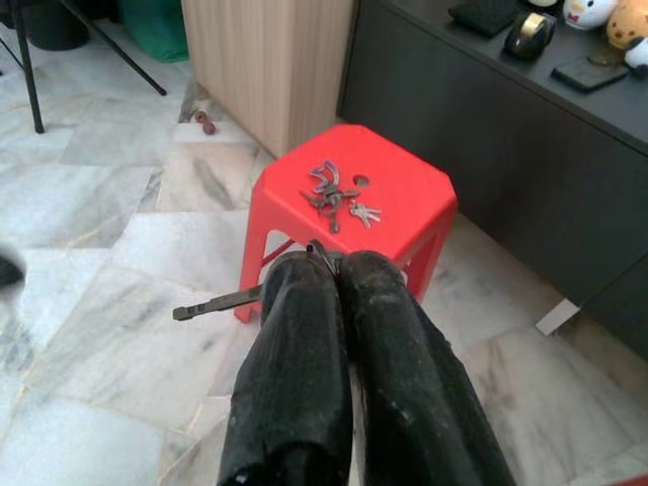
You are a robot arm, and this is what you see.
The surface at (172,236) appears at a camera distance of 110 cm.
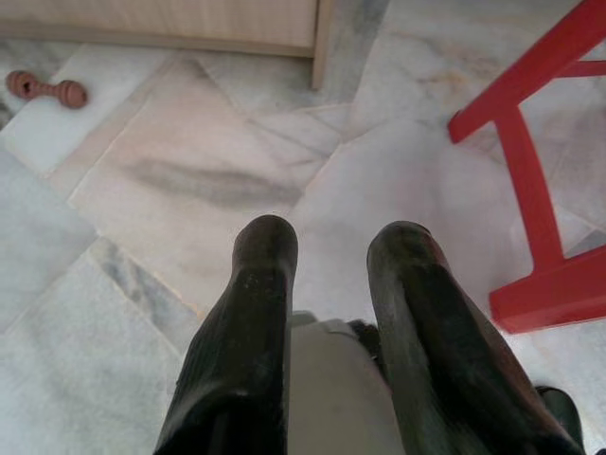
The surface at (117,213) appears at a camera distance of 55 cm.
